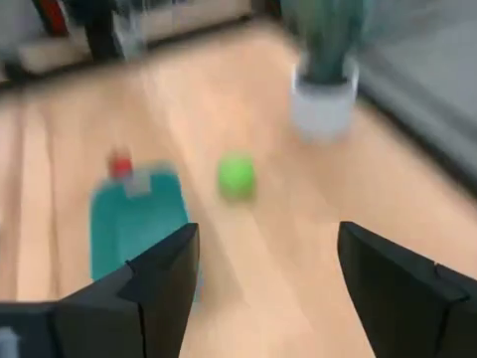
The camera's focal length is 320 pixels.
Please work out how wide the lime-green ball at (237, 173) is. In centimeters, please.
4.5 cm or so.
How far away does the lime-green ball at (237, 173) sit from the point where this was shot (centimeters)?
Its depth is about 39.9 cm.
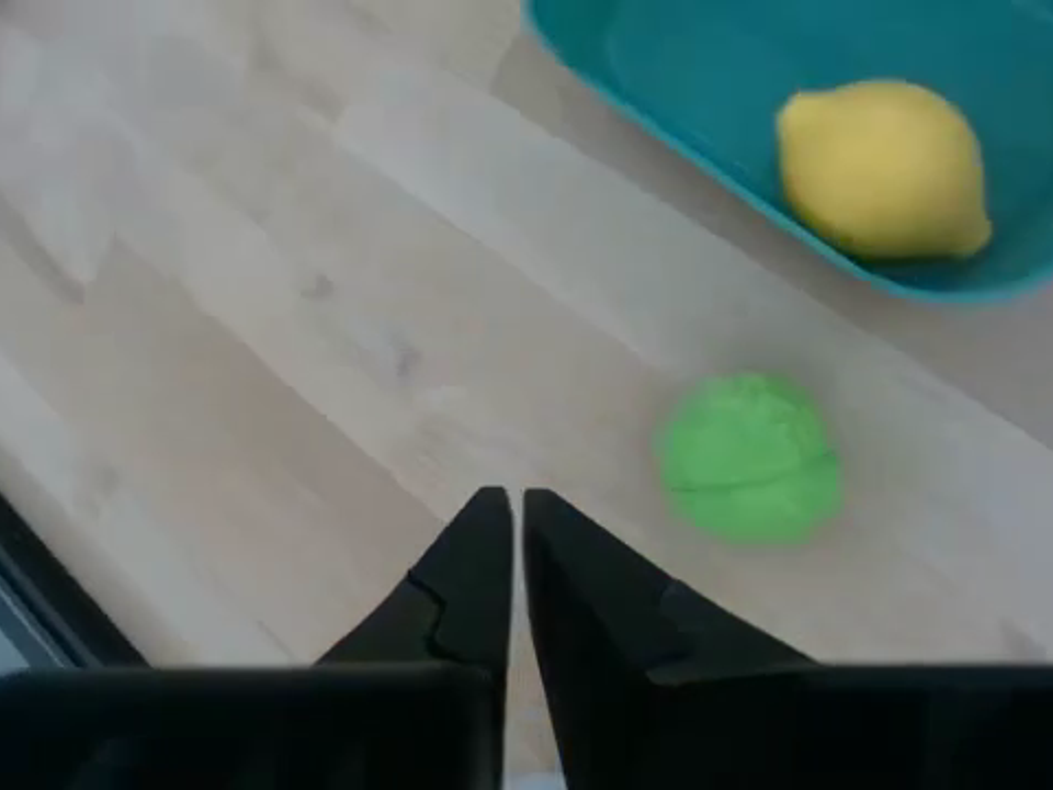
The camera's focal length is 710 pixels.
How far away does the lemon at (880, 150) sit from the point where this was shot (centimeters)?
Its depth is about 17.4 cm.
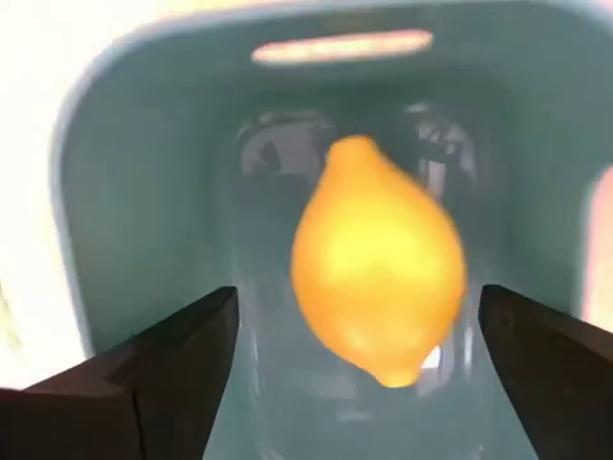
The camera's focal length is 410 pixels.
How far away does the yellow lemon at (377, 257) sit from the point where this was shot (centimeters)?
Its depth is about 9.0 cm.
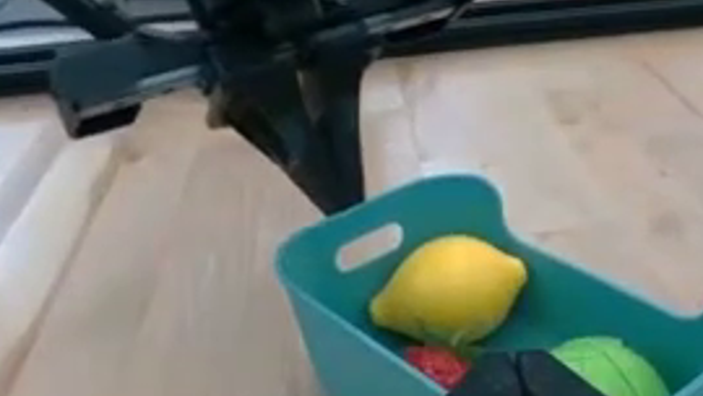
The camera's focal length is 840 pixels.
How far away does the yellow lemon at (443, 300) sit from the point where this was shot (centimeters)?
Its depth is about 30.4 cm.
